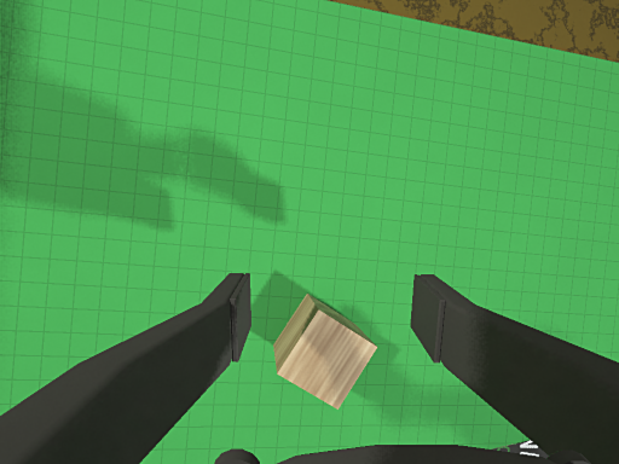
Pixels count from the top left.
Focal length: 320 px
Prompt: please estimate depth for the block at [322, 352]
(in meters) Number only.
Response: 0.181

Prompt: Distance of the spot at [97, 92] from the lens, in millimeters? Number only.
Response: 197

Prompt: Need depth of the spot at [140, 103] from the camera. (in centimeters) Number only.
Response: 20.1

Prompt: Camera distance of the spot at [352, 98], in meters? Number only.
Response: 0.223

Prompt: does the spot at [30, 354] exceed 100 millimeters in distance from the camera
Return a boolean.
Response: True

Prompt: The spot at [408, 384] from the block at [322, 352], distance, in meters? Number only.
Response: 0.096

